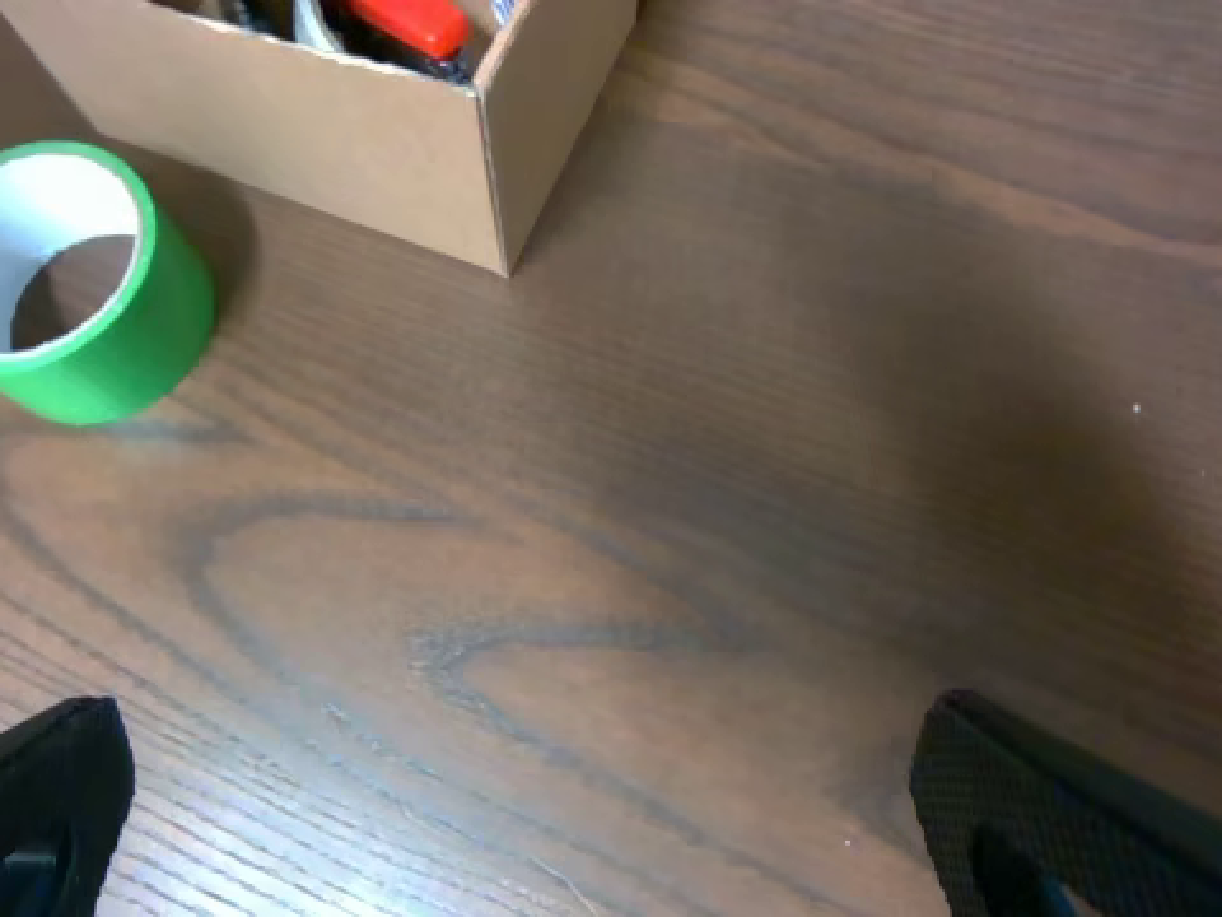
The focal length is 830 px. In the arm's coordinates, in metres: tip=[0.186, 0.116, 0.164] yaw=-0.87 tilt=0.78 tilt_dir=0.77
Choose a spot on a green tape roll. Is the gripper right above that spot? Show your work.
Green tape roll: pixel (52, 194)
Going straight down, the gripper lands at: (555, 755)
Gap right in the image ≈ -0.184 m
Gap up in the image ≈ 0.193 m
Image right, in the arm's axes = (cos(yaw), sin(yaw)) = (cos(-0.87), sin(-0.87)) = (0.645, -0.764)
Image up, in the arm's axes = (-sin(yaw), cos(yaw)) = (0.764, 0.645)
Move = gap right × image right + gap up × image up = -0.184 × (0.645, -0.764) + 0.193 × (0.764, 0.645) = (0.029, 0.265) m
Target = tip + move = (0.186, 0.116) + (0.029, 0.265) = (0.215, 0.381) m
Distance to move = √(0.029² + 0.265²) = 0.267 m
Lined up (within 0.02 m)? 0.267 ≥ 0.02, so no
